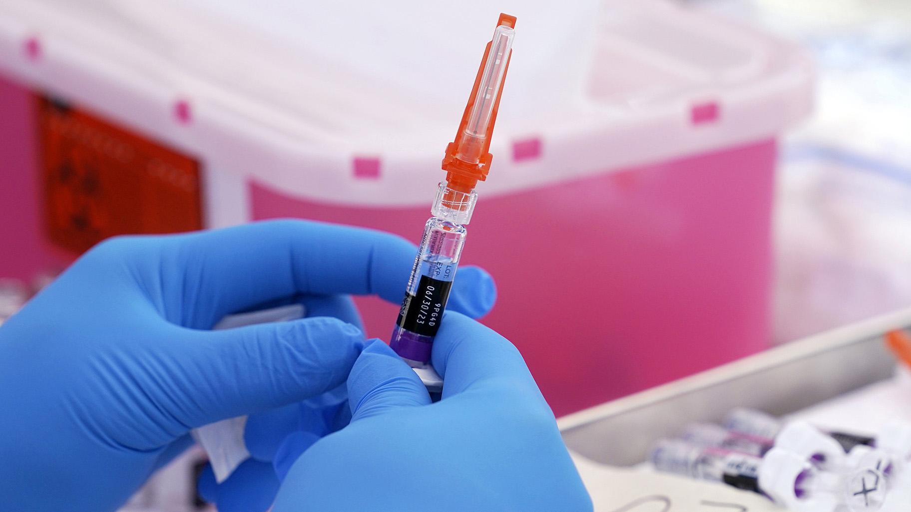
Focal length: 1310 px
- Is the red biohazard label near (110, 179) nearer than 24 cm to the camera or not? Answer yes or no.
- No
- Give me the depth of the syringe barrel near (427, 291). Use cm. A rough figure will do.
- Around 35 cm
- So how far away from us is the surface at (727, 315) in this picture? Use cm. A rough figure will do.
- Around 57 cm
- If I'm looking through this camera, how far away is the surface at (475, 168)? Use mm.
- Around 341 mm
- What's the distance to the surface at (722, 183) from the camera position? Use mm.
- Around 565 mm
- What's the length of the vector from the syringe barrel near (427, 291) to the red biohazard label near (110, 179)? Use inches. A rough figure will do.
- Around 11 in
